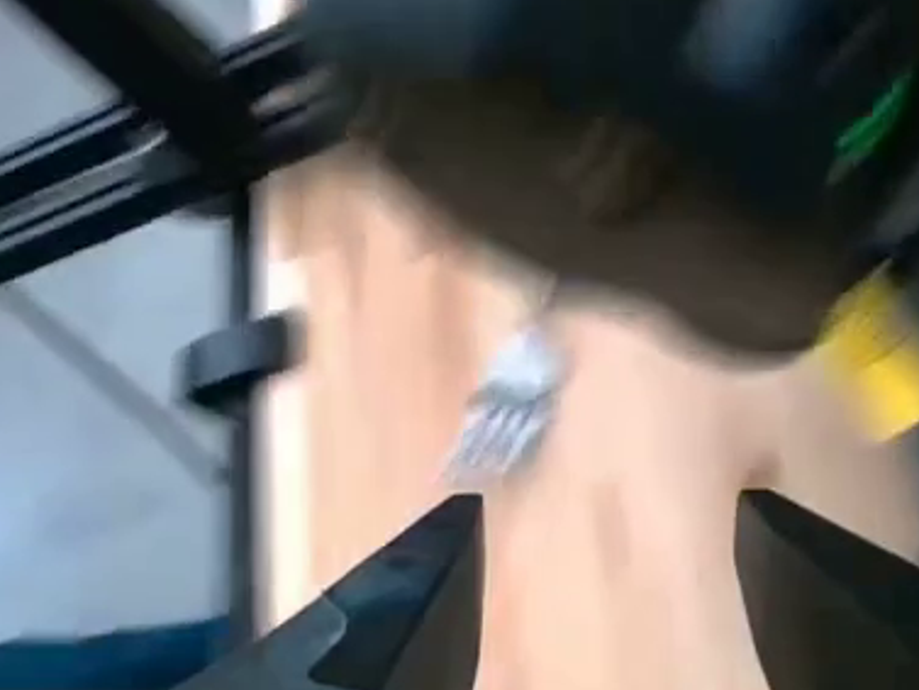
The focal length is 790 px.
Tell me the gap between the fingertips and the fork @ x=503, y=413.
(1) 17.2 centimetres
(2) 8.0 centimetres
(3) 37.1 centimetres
1

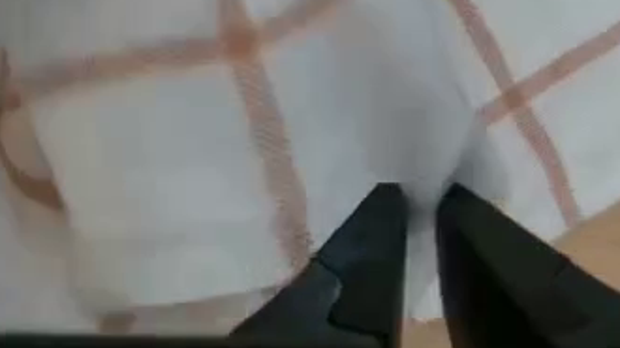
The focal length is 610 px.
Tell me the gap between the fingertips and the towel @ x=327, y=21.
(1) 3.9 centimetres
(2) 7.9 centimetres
2

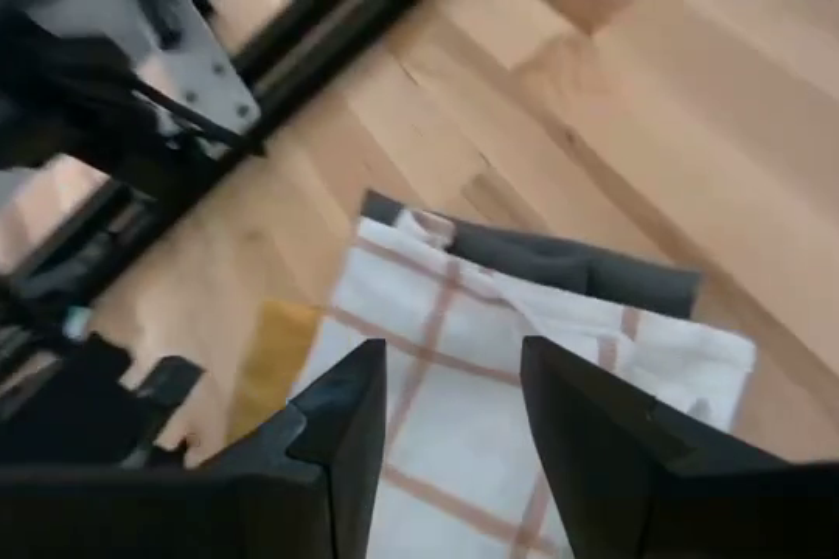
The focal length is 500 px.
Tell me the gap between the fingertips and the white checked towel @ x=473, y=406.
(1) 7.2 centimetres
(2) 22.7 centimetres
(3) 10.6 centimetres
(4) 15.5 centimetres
3

